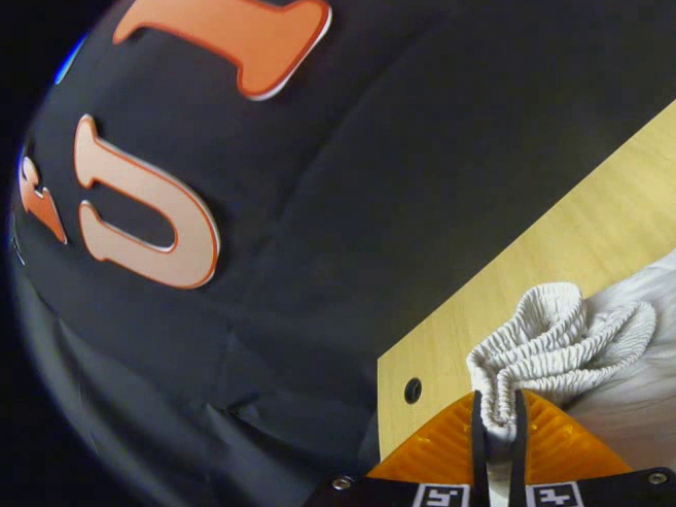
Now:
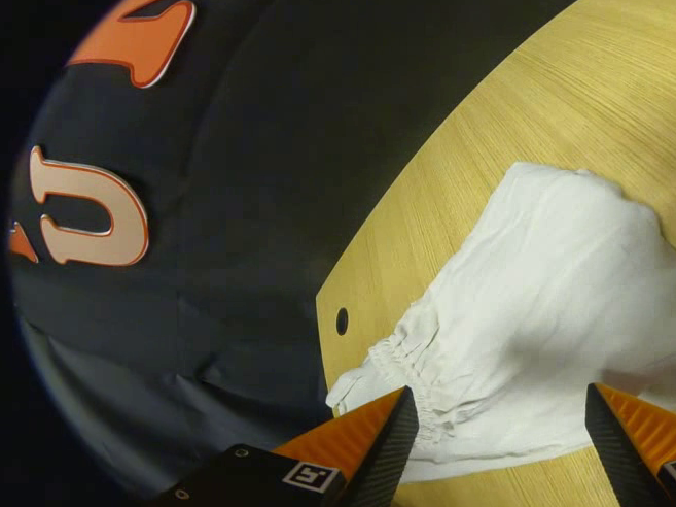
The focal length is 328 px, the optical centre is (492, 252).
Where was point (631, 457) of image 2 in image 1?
on the gripper
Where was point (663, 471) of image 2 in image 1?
on the gripper
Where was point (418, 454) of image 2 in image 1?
out of view
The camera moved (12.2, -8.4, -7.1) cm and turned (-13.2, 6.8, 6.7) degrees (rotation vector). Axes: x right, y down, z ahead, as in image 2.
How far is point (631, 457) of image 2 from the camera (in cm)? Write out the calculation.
Same point in image 1: it moves with the camera, so can't triangulate
Estimated depth ~ 8.1 cm
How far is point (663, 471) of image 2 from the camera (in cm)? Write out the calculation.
Same point in image 1: it moves with the camera, so can't triangulate
Estimated depth ~ 6.5 cm
